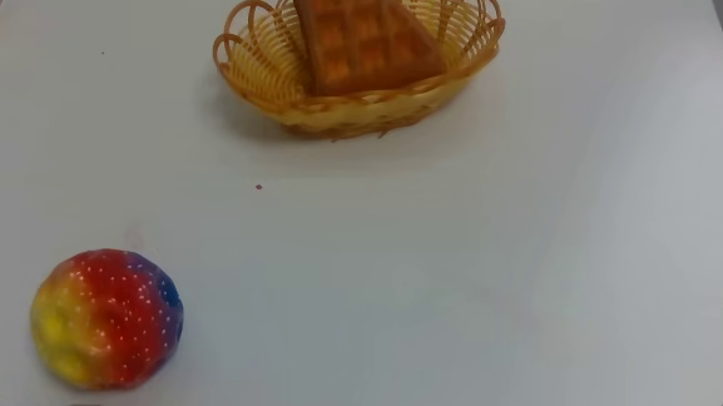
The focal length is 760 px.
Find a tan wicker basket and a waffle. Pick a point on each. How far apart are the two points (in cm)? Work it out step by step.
Tan wicker basket: pixel (266, 67), depth: about 47.6 cm
Waffle: pixel (366, 41), depth: about 44.5 cm
Gap across the image: about 6.4 cm
Depth gap = 47.6 - 44.5 = 3.1 cm
Total distance = sqrt(gap across the image^2 + depth gap^2) = sqrt(6.4^2 + 3.1^2) = 7.1 cm
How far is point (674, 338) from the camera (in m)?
0.391
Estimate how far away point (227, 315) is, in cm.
39.6
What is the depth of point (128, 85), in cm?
50.3
